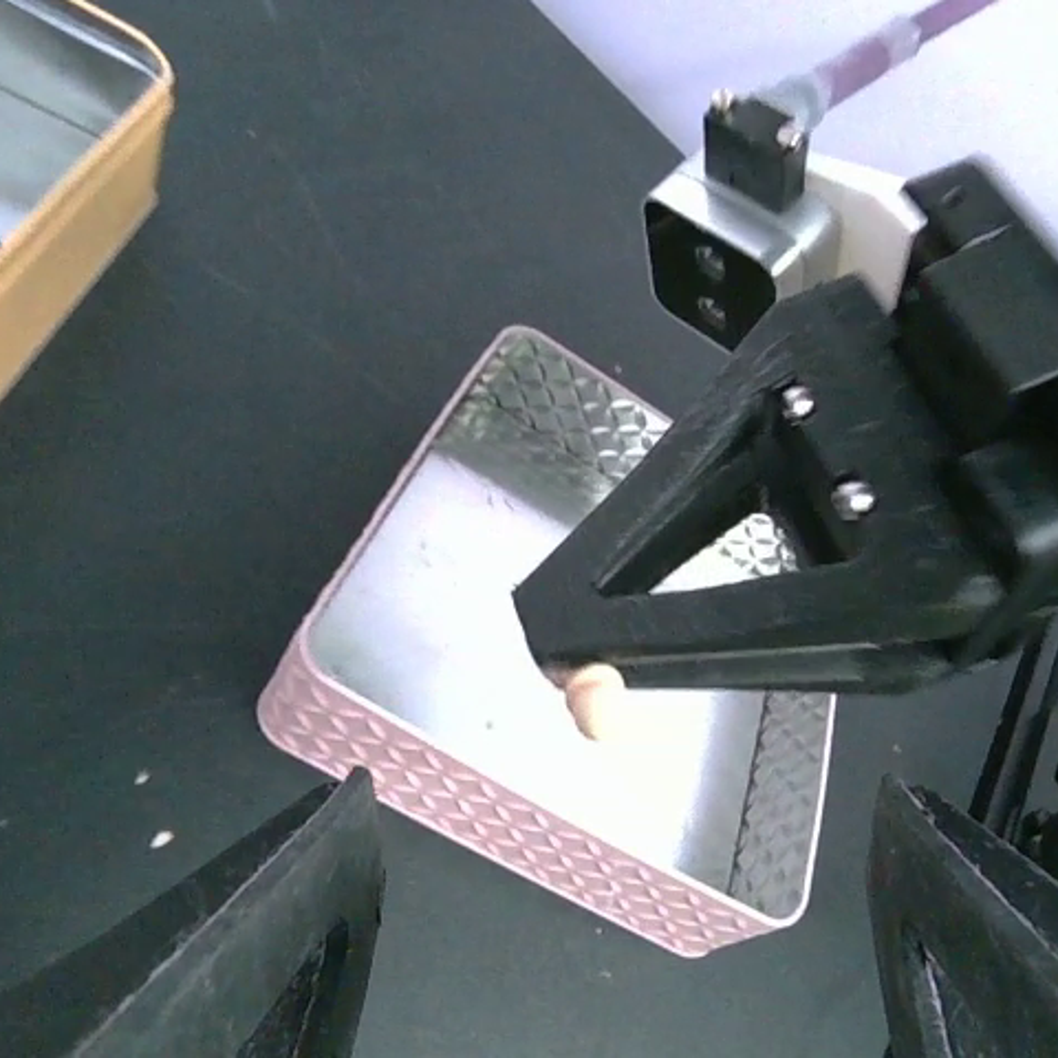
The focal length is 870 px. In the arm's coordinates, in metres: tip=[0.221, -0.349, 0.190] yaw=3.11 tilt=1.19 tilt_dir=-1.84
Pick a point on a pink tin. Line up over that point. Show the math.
Pink tin: pixel (466, 829)
Where the gripper would land: (277, 1045)
Gap right in the image ≈ 0.038 m
Gap up in the image ≈ 0.059 m
Image right, in the arm's axes = (cos(yaw), sin(yaw)) = (cos(3.11), sin(3.11)) = (-1.000, 0.032)
Image up, in the arm's axes = (-sin(yaw), cos(yaw)) = (-0.032, -1.000)
Move = gap right * image right + gap up * image up = 0.038 * (-1.000, 0.032) + 0.059 * (-0.032, -1.000) = (-0.040, -0.058) m
Goal = tip + move = (0.221, -0.349) + (-0.040, -0.058) = (0.181, -0.407) m
Length of the move = sqrt((-0.040)^2 + (-0.058)^2) = 0.070 m
Already lined up (within 0.02 m)? 0.070 >= 0.02, so no
